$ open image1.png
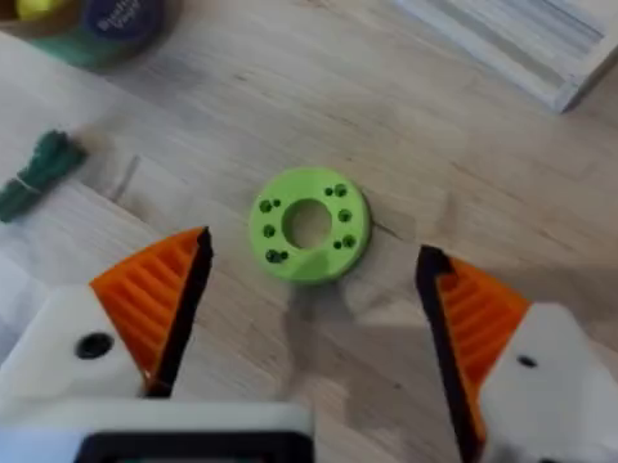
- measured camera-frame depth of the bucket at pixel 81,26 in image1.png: 353 millimeters
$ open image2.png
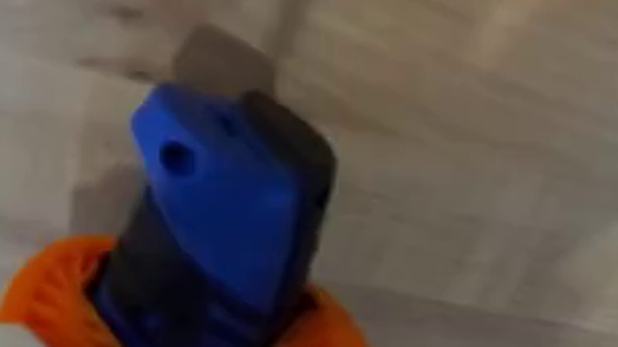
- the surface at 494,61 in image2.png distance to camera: 197 millimeters
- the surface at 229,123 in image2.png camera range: 172 millimeters
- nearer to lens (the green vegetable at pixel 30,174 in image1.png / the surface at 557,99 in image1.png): The surface at 557,99 in image1.png
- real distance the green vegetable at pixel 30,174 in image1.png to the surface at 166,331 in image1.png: 321 millimeters
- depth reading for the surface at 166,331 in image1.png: 160 millimeters
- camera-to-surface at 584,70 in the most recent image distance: 202 millimeters
